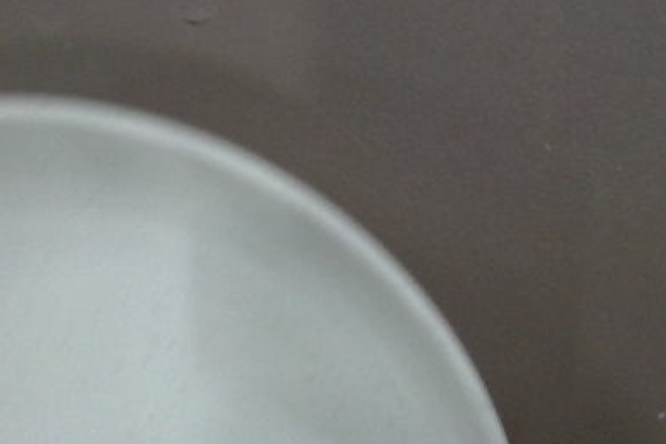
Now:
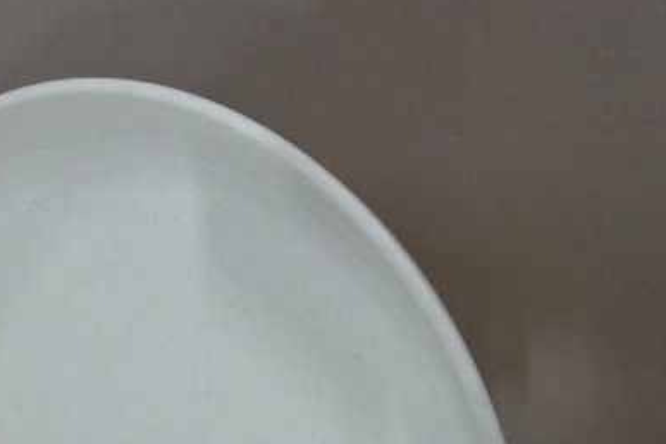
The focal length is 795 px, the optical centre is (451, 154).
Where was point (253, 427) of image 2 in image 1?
out of view
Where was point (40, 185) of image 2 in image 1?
out of view
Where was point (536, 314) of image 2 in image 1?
out of view
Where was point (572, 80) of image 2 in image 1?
out of view
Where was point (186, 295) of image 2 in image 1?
out of view
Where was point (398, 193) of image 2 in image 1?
out of view
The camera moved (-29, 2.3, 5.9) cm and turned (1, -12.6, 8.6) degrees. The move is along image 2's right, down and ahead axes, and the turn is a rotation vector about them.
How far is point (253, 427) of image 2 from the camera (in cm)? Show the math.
Match in image 1: out of view, so can't triangulate
Depth by eye ~ 21.0 cm
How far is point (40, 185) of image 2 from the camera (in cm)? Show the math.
Match in image 1: out of view, so can't triangulate
Depth by eye ~ 21.7 cm
